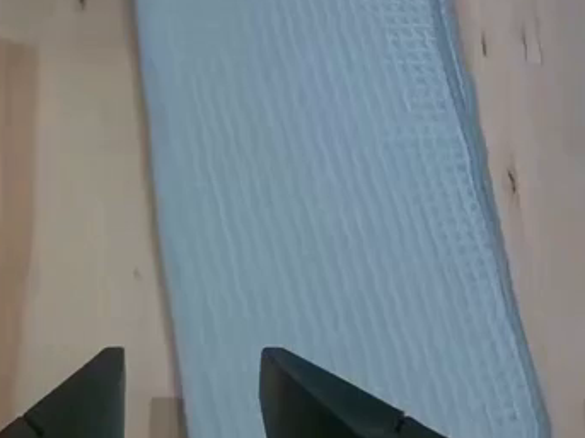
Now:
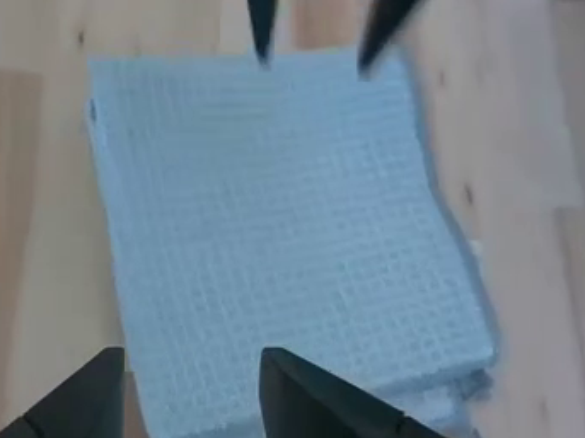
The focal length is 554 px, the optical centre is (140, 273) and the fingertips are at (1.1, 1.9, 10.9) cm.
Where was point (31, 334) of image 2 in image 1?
[43, 342]
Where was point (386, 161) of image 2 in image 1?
[428, 128]
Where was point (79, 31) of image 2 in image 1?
out of view
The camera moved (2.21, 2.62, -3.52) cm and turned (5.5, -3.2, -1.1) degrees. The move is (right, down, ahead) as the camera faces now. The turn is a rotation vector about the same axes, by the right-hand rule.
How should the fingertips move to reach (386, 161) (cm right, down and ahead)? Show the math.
Match in image 1: (428, 128)
Lens distortion: small
Corrected for the turn = (428, 128) rotated by (-5.5, 3.2, 1.1) degrees = (464, 186)
Shift in x = 464 - 386 = 78 px
Pixels from centre = 464 - 140 = 324 px
Depth = (focal length * move right - pixels from centre * move ahead) / shift = (554 * 2.21 - 324 * (-3.52)) / 78 = (1224.34 - (-1140.48)) / 78 = 2364.82 / 78 = 30.3 cm
Right of the camera = (x - centre x) * depth / focal length = (386 - 140) * 30.3 / 554 = 13.5 cm
Down from the camera = (y - centre y) * depth / focal length = (161 - 273) * 30.3 / 554 = -6.1 cm
Offset = (right, down, depth) - fingertips = (13.5, -6.1, 30.3) - (1.1, 1.9, 10.9) = (12.4, -8.0, 19.4) cm
Between the fingers? no
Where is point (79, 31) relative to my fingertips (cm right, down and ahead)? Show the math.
Match in image 1: out of view, so can't triangulate
Depth: about 29.9 cm
Right of the camera = (x - centre x) * depth / focal length = (79 - 140) * 29.9 / 554 = -3.3 cm
Down from the camera = (y - centre y) * depth / focal length = (31 - 273) * 29.9 / 554 = -13.1 cm
Offset = (right, down, depth) - fingertips = (-3.3, -13.1, 29.9) - (1.1, 1.9, 10.9) = (-4.4, -15.0, 19.0) cm
Between the fingers? no
